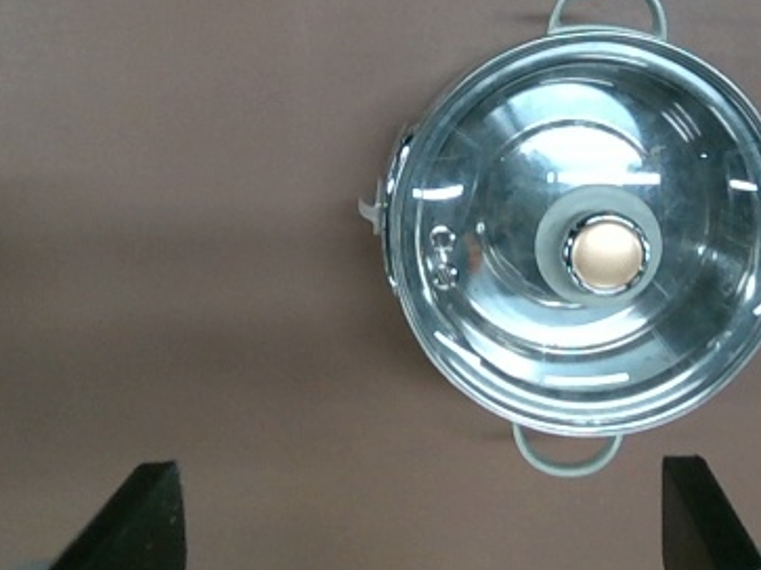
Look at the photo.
How far to the side of the end effector does the pot seen at <581, 216> lie? (in millimeters) No need to be exact.
=> 74 right
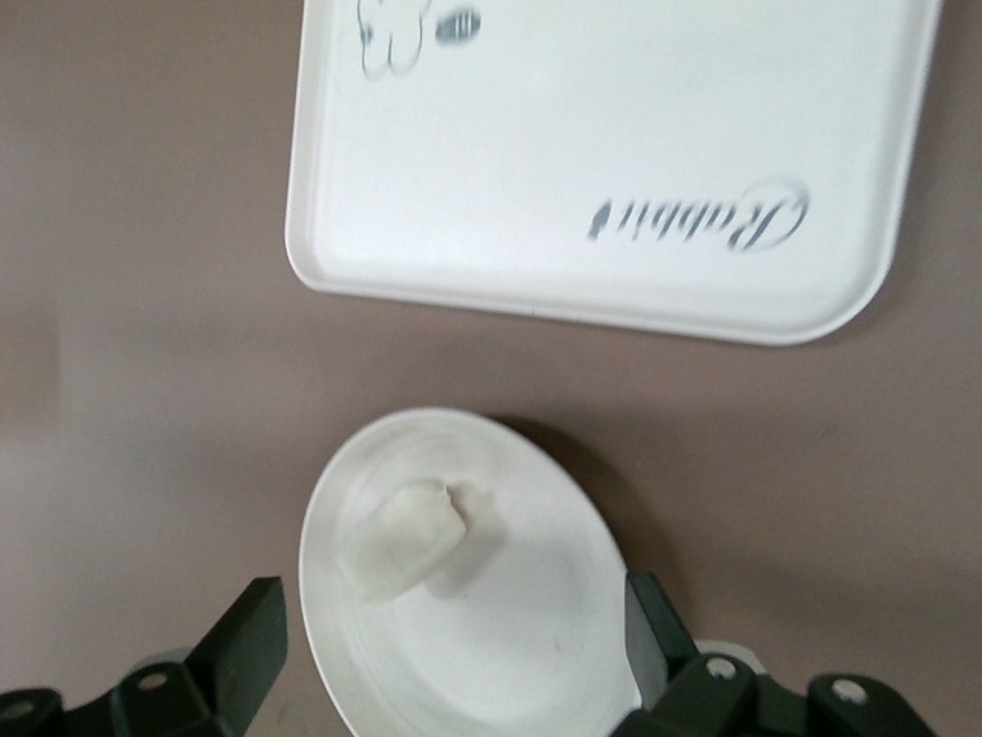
How far to the side of the end effector does the plate seen at <502, 645> lie? (in millimeters) No need to be exact.
=> 15 right
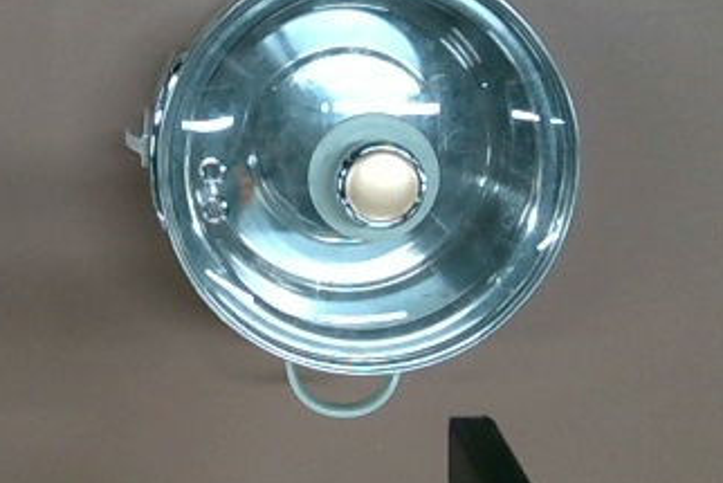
How far to the side of the end effector does the pot seen at <358, 149> lie? (in millimeters) No need to be exact.
=> 74 right
